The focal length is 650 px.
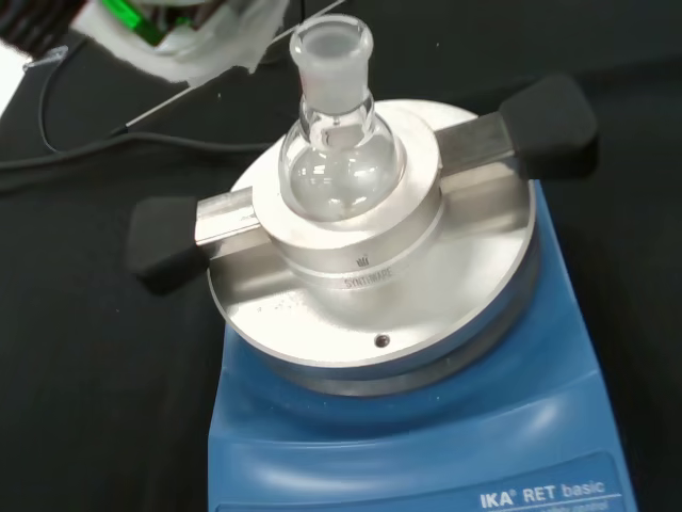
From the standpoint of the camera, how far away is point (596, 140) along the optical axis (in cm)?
24.9

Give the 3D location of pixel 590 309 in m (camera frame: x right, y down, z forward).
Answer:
(0.123, 0.026, 0.326)

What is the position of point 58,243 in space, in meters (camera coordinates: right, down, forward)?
(-0.204, -0.009, 0.468)

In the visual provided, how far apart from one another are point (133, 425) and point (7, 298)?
0.521ft

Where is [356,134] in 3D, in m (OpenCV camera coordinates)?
(0.004, -0.044, 0.233)

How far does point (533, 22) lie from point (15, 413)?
1.402ft

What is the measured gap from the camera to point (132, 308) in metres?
0.411

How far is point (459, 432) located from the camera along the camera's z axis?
25.2 centimetres

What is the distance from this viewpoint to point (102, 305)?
420 millimetres

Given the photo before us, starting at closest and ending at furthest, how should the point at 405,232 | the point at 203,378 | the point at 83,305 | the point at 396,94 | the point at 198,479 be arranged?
1. the point at 405,232
2. the point at 198,479
3. the point at 203,378
4. the point at 83,305
5. the point at 396,94

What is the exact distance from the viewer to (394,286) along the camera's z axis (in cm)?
26.3

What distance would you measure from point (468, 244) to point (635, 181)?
0.499 ft

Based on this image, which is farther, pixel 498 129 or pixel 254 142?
pixel 254 142

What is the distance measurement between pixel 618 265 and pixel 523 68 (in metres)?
0.172

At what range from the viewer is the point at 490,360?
0.264 metres

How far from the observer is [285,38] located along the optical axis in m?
0.547

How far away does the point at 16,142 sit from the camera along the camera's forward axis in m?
0.567

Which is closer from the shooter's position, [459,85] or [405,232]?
[405,232]

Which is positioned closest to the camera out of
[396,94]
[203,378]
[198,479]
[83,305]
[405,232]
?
[405,232]

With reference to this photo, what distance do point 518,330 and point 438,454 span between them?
0.200 ft

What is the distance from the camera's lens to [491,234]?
10.43 inches

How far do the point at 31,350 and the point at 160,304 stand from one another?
0.288 ft
